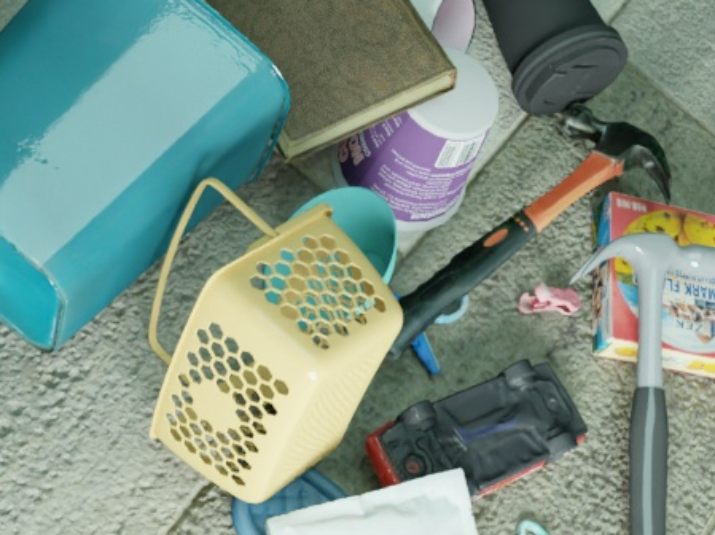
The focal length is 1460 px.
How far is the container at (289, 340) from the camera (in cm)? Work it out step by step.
Edges: (234, 192), (234, 498)
True span ≈ 21.0 cm
Span in the image = 498 - 192 = 306 px
Distance from the camera = focal length · true span / span in the image = 1460 · 21.0 / 306 = 100.2 cm
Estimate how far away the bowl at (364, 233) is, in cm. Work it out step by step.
Edges: (294, 210), (392, 277)
True span ≈ 9.2 cm
Span in the image = √((392 - 294)² + (277 - 210)²) = 119 px
Distance from the camera = focal length · true span / span in the image = 1460 · 9.2 / 119 = 112.9 cm
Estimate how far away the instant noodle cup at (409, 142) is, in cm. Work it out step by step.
Edges: (347, 184), (482, 65)
True span ≈ 14.6 cm
Span in the image = √((482 - 347)² + (184 - 65)²) = 180 px
Distance from the camera = focal length · true span / span in the image = 1460 · 14.6 / 180 = 118.4 cm
